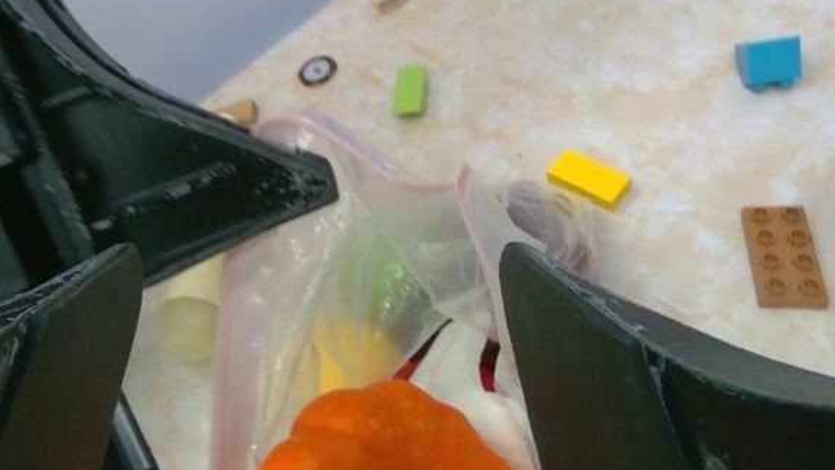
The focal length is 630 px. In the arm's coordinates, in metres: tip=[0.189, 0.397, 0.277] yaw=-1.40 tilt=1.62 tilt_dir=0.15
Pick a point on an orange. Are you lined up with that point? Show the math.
Orange: at (390, 456)
Spot straight below the gripper: (399, 389)
Offset right in the picture ≈ -0.004 m
Offset up in the picture ≈ -0.022 m
Picture right, in the arm's axes = (cos(yaw), sin(yaw)) = (cos(-1.40), sin(-1.40)) = (0.170, -0.985)
Picture up, in the arm's axes = (-sin(yaw), cos(yaw)) = (0.985, 0.170)
Move = offset right × picture right + offset up × picture up = -0.004 × (0.170, -0.985) + (-0.022) × (0.985, 0.170) = (-0.022, 0.000) m
Goal = tip + move = (0.189, 0.397) + (-0.022, 0.000) = (0.167, 0.397) m
Distance to move = √((-0.022)² + 0.000²) = 0.022 m
Lined up (within 0.02 m)? 0.022 ≥ 0.02, so no
